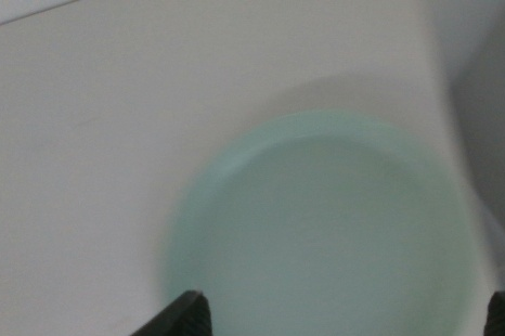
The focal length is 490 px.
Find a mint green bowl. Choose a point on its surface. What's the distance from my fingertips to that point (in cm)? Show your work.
Where the fingertips would meet: at (343, 329), depth ≈ 11.9 cm
Mint green bowl: at (322, 245), depth ≈ 30.9 cm
Ahead = object depth - fingertip depth = 30.9 - 11.9 = 19.0 cm
Right of the fingertips ≈ -0.2 cm
Down from the fingertips ≈ -0.2 cm
Distance = √(ahead² + right² + down²) = √(19.0² + (-0.2)² + (-0.2)²) = 19.0 cm
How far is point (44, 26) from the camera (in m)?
0.34
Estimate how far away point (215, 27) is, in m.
0.34
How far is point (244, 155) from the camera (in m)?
0.32
